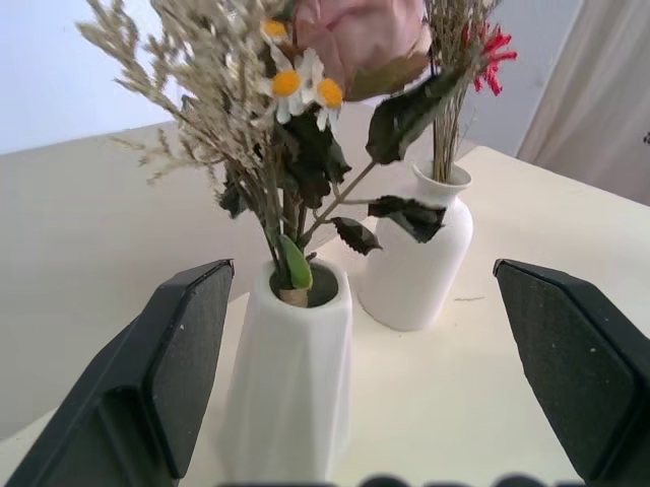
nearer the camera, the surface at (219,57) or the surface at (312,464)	the surface at (219,57)
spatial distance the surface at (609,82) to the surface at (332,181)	140.7 centimeters
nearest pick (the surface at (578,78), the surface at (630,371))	the surface at (630,371)
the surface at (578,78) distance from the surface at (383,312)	129.8 centimeters
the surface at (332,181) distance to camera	15.5 centimeters
